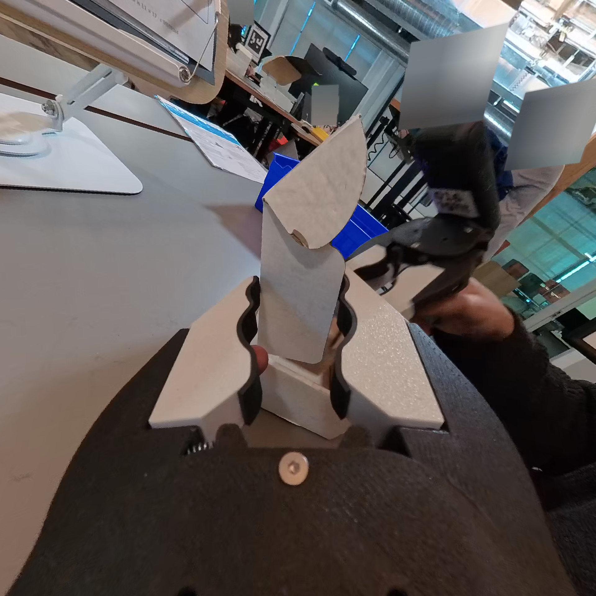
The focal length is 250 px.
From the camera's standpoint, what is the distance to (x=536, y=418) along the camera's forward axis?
32.5cm

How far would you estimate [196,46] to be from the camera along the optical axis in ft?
0.796

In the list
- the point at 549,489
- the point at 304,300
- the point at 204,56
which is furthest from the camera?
the point at 549,489

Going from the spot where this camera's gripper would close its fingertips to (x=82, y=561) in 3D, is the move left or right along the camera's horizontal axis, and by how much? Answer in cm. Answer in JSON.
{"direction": "left", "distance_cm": 3.4}

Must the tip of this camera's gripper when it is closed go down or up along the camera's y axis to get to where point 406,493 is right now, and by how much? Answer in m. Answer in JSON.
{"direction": "down", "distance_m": 0.051}

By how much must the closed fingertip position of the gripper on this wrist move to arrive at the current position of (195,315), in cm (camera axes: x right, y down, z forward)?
(-9.6, 3.1, 8.0)

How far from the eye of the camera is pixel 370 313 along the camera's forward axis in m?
0.100

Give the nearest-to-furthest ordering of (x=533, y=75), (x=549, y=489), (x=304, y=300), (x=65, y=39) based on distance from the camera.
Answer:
(x=304, y=300) → (x=65, y=39) → (x=549, y=489) → (x=533, y=75)

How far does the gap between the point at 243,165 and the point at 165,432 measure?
68.8 centimetres

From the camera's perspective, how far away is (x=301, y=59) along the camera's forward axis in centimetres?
202.9

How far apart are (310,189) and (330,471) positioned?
0.095m

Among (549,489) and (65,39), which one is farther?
(549,489)

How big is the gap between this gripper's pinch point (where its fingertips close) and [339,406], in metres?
0.090

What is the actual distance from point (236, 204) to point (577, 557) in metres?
0.559

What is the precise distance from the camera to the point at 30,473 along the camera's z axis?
11.7cm

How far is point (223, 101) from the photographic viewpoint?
2956 millimetres

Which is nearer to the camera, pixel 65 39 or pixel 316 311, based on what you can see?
pixel 316 311

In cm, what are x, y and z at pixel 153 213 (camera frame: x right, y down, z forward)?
(-17.3, -10.1, 29.9)

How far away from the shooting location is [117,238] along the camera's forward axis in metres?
0.242

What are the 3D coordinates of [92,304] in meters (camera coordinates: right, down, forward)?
(-0.152, 0.005, 0.185)

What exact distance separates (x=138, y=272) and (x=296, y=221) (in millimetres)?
190

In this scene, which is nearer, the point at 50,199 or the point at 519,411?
the point at 50,199

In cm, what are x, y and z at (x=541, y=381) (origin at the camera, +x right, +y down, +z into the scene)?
(31.1, 10.6, 31.9)

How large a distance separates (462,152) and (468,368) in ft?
0.893

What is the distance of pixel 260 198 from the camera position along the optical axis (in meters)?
0.477

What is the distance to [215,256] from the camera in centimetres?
31.1

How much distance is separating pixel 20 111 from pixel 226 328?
403 mm
